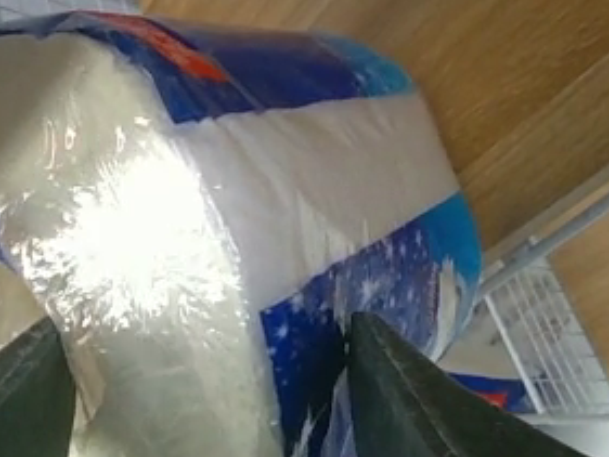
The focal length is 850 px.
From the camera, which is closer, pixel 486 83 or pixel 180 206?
pixel 180 206

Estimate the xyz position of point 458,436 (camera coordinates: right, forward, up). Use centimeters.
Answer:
(1.6, 9.2, -2.2)

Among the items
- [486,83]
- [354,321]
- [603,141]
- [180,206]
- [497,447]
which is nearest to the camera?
[497,447]

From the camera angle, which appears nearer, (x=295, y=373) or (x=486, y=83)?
(x=295, y=373)

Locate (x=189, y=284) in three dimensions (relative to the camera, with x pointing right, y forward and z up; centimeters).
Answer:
(-1.7, 12.3, -0.8)

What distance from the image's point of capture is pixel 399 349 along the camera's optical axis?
12.4cm

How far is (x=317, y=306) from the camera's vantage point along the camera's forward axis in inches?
5.29

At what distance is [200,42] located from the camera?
146 mm

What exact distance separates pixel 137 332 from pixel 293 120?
0.152 ft

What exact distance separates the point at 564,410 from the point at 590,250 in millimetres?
84

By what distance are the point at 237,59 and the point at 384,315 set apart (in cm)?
5.3

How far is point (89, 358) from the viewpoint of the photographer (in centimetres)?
13.1

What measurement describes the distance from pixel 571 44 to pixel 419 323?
8.1 centimetres

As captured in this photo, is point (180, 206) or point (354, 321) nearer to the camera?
point (180, 206)

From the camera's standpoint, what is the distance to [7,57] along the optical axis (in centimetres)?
13.1

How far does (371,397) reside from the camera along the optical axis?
0.404 feet

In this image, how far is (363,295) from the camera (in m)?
0.147

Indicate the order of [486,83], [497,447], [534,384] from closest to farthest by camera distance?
[497,447], [486,83], [534,384]

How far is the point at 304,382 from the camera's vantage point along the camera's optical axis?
0.132m

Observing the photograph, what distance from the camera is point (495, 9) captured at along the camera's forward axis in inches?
8.75

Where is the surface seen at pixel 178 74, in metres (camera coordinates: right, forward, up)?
(-0.019, 0.130, 0.024)

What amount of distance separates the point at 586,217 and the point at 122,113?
12.5cm

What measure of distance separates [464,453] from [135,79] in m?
0.070
